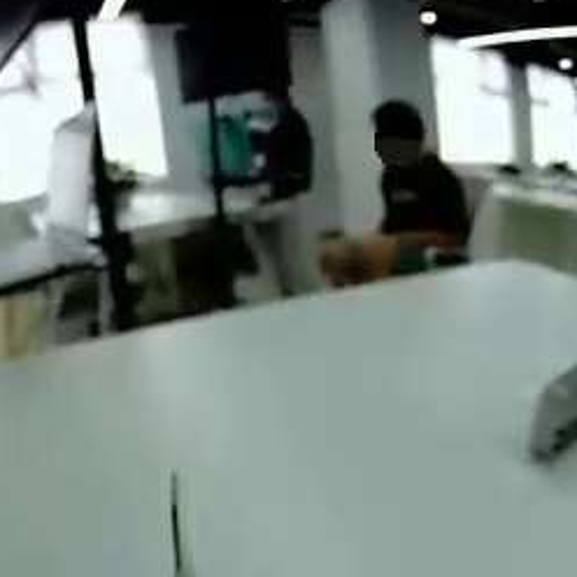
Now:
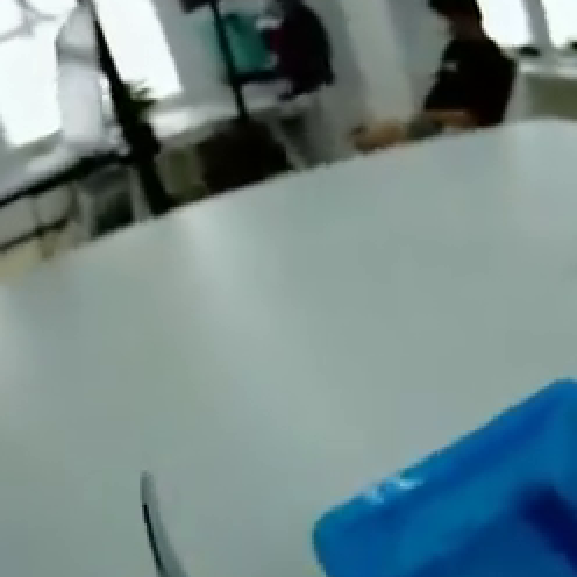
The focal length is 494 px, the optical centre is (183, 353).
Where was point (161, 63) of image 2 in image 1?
[152, 144]
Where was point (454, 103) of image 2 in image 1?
[419, 225]
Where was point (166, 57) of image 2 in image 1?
[158, 138]
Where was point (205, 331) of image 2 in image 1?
[149, 468]
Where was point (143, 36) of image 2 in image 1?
[139, 114]
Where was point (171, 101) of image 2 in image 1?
[154, 184]
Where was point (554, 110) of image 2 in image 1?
[519, 241]
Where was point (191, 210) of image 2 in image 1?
[156, 330]
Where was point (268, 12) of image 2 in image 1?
[262, 114]
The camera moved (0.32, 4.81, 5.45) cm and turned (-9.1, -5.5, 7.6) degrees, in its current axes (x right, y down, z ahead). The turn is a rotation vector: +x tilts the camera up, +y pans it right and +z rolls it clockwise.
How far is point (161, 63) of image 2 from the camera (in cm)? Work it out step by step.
Match in image 1: (152, 144)
Lens distortion: too large to triangulate
Depth by eye ≈ 360.6 cm
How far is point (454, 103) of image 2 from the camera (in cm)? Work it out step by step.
Match in image 1: (419, 225)
Lens distortion: too large to triangulate
Depth by eye ≈ 160.8 cm
